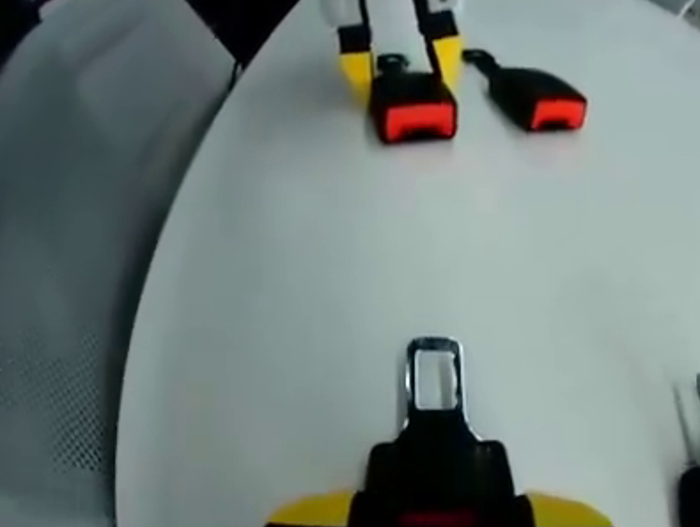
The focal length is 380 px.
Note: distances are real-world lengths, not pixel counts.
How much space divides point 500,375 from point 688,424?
96mm

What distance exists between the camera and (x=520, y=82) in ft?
0.75

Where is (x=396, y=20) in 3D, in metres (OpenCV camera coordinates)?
(0.040, -0.314, 0.407)

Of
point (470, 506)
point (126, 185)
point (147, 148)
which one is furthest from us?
point (147, 148)

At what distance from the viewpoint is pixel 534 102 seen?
0.692ft

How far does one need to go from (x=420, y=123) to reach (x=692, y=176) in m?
0.21

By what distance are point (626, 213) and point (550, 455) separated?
0.499 feet

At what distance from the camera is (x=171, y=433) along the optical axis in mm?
144

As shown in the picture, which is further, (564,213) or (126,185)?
(126,185)

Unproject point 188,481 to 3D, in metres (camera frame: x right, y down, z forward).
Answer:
(-0.074, 0.086, 0.130)

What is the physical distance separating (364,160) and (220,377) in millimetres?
147

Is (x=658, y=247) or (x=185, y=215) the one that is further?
(x=185, y=215)

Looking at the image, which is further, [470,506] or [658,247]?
[658,247]

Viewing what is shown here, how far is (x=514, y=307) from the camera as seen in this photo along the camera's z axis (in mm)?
153

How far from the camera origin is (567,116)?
21.5 cm

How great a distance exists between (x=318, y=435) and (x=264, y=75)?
0.34m

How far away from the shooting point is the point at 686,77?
321 mm

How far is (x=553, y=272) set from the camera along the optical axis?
0.16m

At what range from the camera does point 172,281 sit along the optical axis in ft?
0.64

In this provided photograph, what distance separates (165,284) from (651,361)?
0.25 metres

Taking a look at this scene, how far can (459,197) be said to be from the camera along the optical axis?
197 millimetres

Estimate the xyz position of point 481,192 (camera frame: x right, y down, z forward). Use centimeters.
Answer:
(7.1, -4.1, 19.7)

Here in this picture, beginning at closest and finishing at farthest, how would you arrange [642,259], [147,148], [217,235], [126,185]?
[642,259], [217,235], [126,185], [147,148]
